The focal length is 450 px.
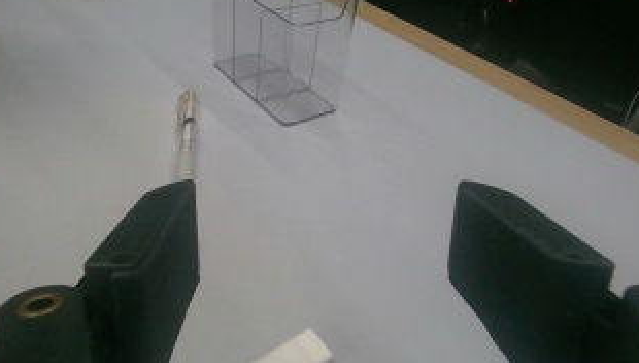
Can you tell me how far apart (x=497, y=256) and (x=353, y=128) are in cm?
30.3

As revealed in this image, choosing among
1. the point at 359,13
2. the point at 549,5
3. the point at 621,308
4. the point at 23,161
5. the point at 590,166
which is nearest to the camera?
the point at 621,308

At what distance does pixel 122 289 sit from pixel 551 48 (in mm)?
2133

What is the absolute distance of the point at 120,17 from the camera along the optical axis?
0.488 metres

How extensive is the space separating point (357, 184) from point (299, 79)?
0.310 feet

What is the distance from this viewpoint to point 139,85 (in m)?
0.385

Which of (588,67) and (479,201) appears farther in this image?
(588,67)

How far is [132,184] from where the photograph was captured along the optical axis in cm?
29.0

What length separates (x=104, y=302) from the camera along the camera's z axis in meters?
0.064

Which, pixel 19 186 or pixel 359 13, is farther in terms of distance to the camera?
pixel 359 13

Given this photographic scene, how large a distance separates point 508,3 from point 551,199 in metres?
1.962

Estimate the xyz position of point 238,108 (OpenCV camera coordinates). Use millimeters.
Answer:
(-70, -63, 381)

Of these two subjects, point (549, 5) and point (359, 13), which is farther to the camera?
point (549, 5)

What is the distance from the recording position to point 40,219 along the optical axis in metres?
0.253

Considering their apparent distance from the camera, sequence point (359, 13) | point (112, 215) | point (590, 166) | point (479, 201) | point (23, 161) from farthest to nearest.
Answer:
point (359, 13) > point (590, 166) > point (23, 161) > point (112, 215) > point (479, 201)

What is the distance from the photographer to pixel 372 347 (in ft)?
0.755

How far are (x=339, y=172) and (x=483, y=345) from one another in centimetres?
15.0

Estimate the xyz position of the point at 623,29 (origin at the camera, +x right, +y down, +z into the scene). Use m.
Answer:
(1.033, -0.519, 1.627)

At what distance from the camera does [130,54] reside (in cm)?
42.6

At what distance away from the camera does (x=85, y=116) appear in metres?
0.338

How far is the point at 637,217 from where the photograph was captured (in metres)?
0.351

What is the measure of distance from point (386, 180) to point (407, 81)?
0.169 meters

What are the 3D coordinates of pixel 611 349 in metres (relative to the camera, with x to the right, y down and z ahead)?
(0.041, 0.024, 0.068)
